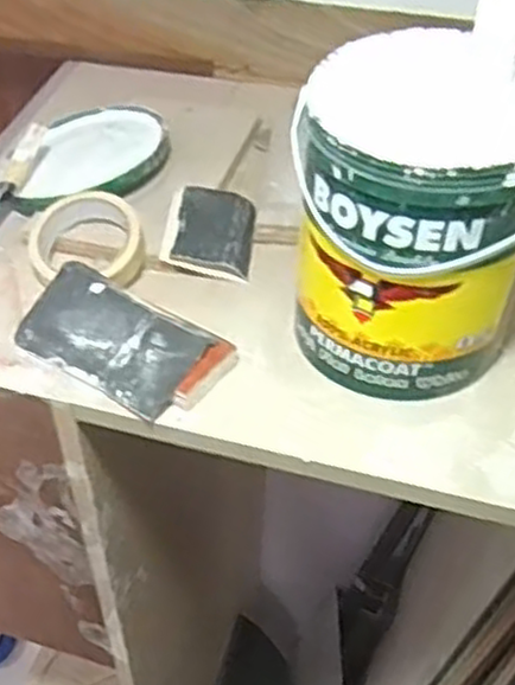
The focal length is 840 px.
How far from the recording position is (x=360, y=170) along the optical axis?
534 mm

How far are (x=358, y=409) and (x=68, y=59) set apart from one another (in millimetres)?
644

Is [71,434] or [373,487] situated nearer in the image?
[373,487]

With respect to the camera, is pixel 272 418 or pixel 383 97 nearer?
pixel 383 97

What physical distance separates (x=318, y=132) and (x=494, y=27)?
110mm

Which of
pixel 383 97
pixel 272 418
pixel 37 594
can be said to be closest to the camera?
pixel 383 97

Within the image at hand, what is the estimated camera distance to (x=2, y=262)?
75.7 cm

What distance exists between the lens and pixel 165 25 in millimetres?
953

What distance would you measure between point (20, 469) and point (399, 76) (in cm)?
43.4

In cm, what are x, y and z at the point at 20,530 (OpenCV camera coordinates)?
(-23.4, 18.6, 79.4)

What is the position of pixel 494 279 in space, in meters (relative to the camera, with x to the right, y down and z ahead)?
(0.155, -0.038, 0.584)

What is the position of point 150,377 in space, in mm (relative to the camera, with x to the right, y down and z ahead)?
(-82, 28, 632)

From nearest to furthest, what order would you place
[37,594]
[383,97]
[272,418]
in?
[383,97] < [272,418] < [37,594]

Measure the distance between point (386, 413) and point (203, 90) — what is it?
0.45 m

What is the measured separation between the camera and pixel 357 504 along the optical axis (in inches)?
74.43

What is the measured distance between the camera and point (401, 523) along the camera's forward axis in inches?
62.53

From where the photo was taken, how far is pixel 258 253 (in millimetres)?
771

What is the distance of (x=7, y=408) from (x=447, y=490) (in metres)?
0.35

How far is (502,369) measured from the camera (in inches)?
26.36

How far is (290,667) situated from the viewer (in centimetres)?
197.7

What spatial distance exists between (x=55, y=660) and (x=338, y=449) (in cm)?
81.4

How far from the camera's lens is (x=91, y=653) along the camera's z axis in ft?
3.10
